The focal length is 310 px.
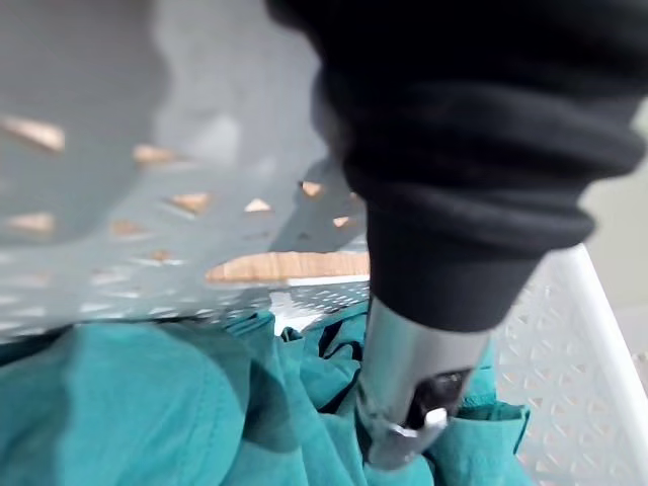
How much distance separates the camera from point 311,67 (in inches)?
1.37

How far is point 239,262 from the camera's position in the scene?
0.271 feet

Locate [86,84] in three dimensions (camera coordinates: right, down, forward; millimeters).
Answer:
(-24, -17, 30)

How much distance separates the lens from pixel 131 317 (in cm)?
9.5

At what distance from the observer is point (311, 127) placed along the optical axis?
0.04 meters

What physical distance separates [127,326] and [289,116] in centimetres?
9.1

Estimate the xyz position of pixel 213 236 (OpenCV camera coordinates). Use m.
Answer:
(-0.024, -0.004, 0.064)

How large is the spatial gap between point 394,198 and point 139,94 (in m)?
0.04

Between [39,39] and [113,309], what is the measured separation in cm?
7.7

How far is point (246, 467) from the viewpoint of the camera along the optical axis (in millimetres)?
100

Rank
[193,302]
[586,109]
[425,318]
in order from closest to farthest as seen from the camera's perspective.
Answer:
[586,109]
[425,318]
[193,302]

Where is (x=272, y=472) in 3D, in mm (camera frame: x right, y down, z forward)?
(-19, 72, 102)

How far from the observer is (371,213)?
0.203ft

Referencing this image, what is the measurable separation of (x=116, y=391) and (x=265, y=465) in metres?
0.05

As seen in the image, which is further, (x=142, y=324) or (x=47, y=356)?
(x=142, y=324)

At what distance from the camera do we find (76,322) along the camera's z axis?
87 millimetres

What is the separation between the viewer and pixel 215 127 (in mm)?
39

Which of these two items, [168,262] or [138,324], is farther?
[138,324]

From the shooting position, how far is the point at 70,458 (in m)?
0.07

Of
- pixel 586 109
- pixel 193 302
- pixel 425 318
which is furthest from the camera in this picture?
pixel 193 302

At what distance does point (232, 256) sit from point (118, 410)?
0.05 m

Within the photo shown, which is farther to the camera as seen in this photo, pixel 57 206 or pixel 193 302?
pixel 193 302

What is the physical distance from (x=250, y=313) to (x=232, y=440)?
0.05 meters
